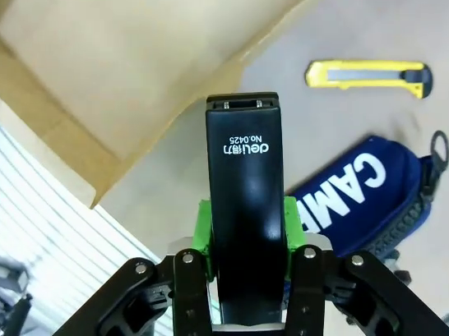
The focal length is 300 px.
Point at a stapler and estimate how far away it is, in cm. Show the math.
Location: (245, 180)
Edge pixels: (211, 210), (284, 207)
Size in pixels = √((284 − 211)² + (210 − 207)²) = 73 px
Real size ≈ 2.7 cm
Depth = focal length × real size ÷ size in pixels = 300 × 2.7 ÷ 73 = 11.1 cm
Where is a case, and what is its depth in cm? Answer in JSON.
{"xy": [363, 189], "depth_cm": 25.1}
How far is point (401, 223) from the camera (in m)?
0.21
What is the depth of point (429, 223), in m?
0.33
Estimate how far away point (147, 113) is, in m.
0.24
